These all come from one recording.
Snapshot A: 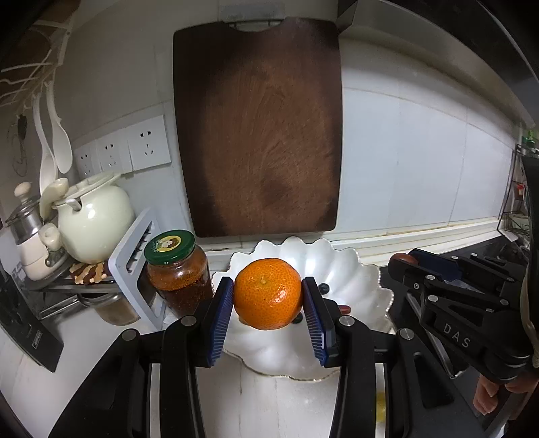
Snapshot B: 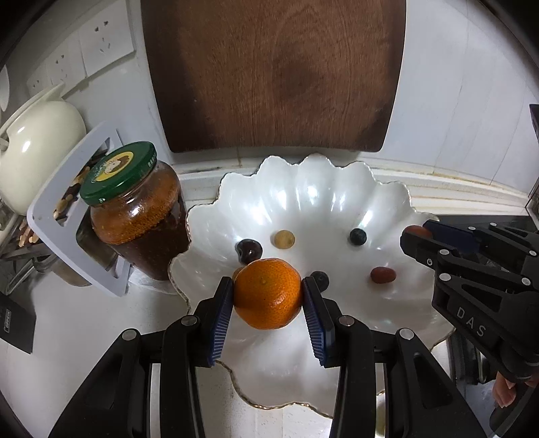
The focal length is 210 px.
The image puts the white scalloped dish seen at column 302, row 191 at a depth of 27 cm.
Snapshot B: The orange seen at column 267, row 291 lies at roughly 10 cm from the camera.
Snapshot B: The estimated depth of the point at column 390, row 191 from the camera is 23 cm.
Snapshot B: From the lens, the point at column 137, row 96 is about 18 cm away.
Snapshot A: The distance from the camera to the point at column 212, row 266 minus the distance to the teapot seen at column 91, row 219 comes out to 21 cm.
